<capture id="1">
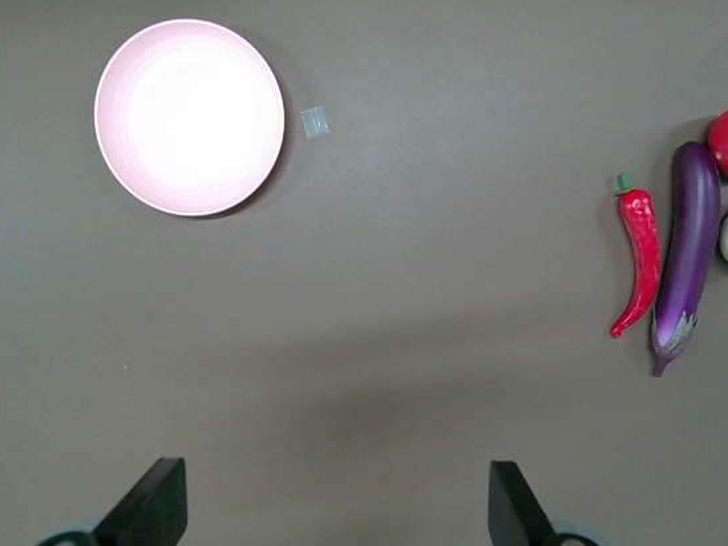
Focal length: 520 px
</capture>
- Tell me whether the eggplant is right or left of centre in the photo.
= right
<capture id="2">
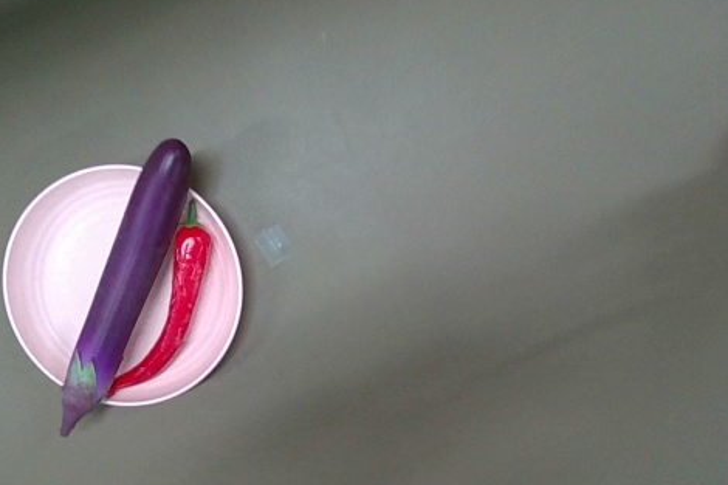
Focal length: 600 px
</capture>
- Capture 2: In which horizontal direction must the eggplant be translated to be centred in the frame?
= right
